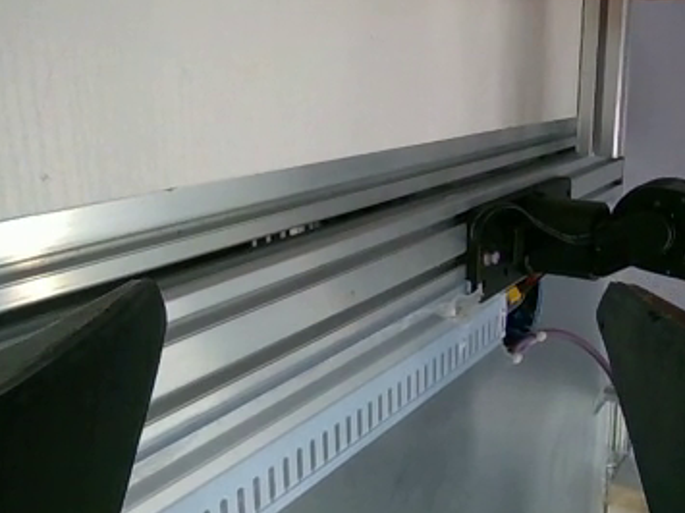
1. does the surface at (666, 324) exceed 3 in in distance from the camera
yes
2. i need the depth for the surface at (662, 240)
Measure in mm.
Roughly 503 mm.
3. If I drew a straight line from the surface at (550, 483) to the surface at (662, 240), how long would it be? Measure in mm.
361 mm
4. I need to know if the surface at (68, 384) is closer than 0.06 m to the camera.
no
